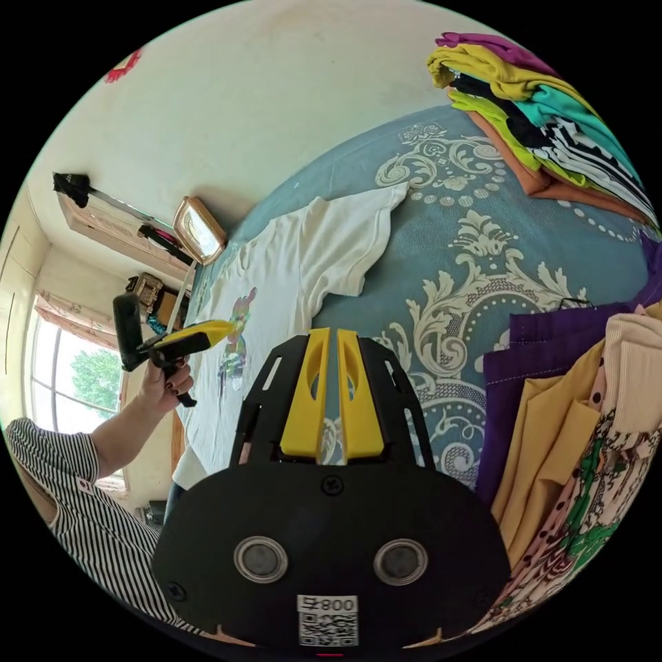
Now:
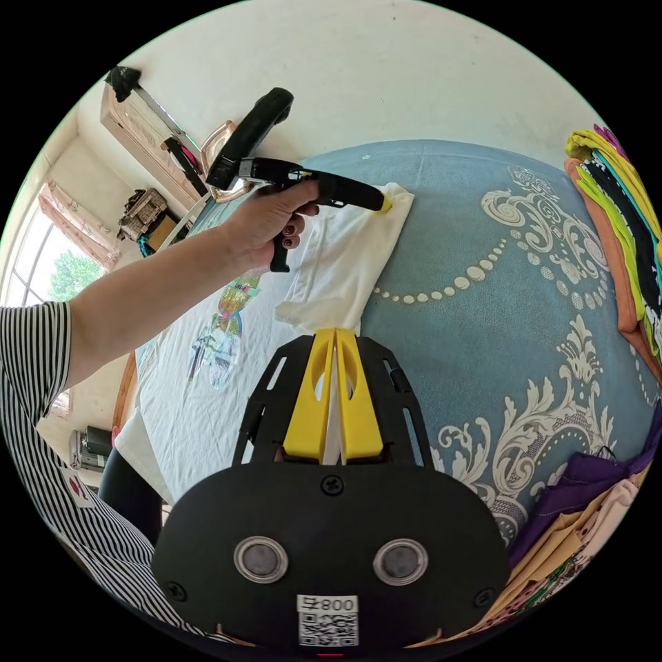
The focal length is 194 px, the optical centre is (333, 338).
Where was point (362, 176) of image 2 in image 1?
[295, 203]
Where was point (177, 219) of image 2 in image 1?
[176, 292]
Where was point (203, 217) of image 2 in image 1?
[198, 282]
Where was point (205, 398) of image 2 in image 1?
[233, 401]
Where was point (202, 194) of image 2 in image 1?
[189, 263]
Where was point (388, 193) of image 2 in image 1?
[312, 209]
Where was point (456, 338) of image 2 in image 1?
[362, 281]
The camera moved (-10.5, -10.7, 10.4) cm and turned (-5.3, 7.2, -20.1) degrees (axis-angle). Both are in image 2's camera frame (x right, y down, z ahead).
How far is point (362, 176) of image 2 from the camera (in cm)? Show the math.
Same point in image 1: (295, 203)
Lens distortion: too large to triangulate
Depth by eye ≈ 43.9 cm
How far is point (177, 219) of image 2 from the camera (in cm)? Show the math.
Same point in image 1: (176, 292)
Lens distortion: too large to triangulate
Depth by eye ≈ 210.6 cm
